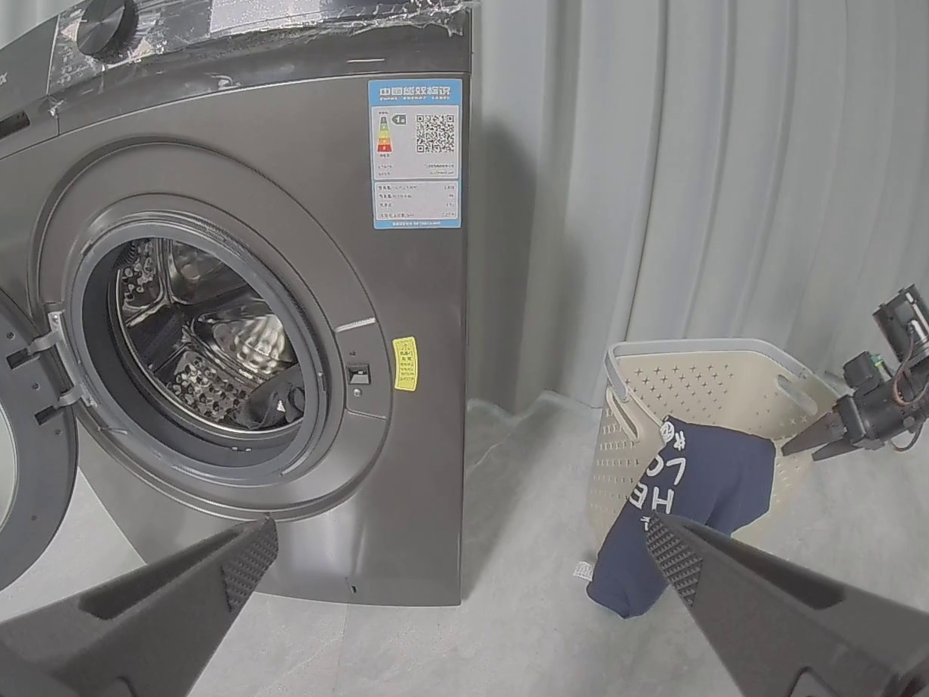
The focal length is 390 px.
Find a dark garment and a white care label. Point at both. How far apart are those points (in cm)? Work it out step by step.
Dark garment: pixel (710, 477), depth ≈ 41.5 cm
White care label: pixel (411, 113), depth ≈ 25.8 cm
Gap in the image plane ≈ 48.5 cm
Depth gap = 41.5 - 25.8 = 15.7 cm
Distance = √(gap in the image plane² + depth gap²) = √(48.5² + 15.7²) = 51.0 cm
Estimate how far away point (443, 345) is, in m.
0.339
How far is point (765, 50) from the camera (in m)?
0.651
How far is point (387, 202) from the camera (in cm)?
28.6
